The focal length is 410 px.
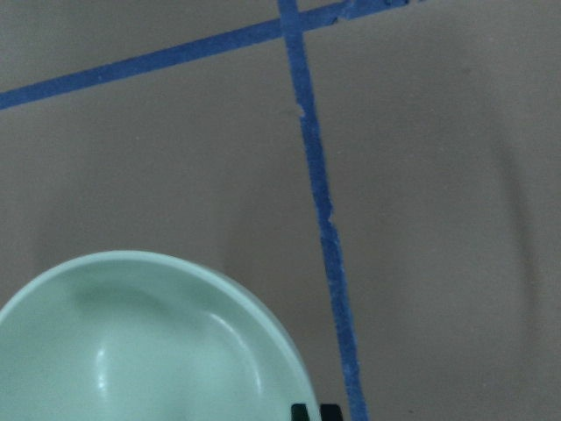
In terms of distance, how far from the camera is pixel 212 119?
8.78 inches

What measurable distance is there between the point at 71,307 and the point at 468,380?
0.658ft

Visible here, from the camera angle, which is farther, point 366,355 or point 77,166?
point 77,166

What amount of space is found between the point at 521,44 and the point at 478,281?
116mm

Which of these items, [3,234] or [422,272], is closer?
[422,272]

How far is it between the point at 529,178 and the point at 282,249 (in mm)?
127

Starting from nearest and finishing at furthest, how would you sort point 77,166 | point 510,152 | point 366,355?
point 510,152, point 366,355, point 77,166

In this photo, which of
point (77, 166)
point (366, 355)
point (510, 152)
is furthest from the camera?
point (77, 166)

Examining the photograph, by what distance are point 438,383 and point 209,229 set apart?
0.148 m

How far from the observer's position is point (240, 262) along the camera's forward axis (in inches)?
8.96

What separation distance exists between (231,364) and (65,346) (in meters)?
0.079

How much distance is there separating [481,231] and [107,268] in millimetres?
181

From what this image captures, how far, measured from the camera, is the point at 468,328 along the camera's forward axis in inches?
8.18

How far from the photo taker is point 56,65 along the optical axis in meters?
0.238

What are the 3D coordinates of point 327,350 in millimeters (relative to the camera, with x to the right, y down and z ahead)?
(25, 78, 223)

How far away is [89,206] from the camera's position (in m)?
0.243

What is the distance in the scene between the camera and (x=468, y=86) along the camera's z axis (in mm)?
197

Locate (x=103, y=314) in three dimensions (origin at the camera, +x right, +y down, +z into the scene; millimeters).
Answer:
(-85, 50, 193)

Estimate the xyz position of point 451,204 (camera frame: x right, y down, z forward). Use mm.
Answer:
(85, -2, 204)

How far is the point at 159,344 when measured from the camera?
0.196m

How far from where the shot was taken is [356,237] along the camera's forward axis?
21.4 cm

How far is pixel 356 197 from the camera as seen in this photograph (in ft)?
0.696
